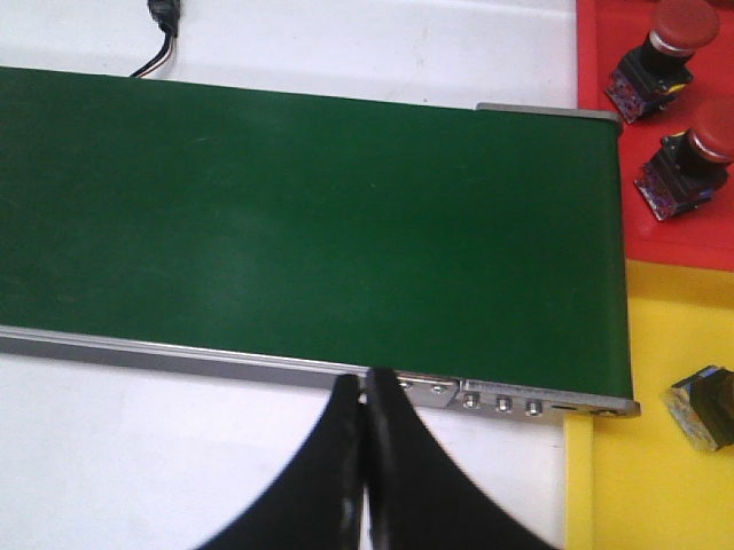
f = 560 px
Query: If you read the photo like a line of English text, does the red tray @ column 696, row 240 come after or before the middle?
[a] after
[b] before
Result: [a] after
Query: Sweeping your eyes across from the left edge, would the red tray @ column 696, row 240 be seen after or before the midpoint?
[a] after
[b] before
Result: [a] after
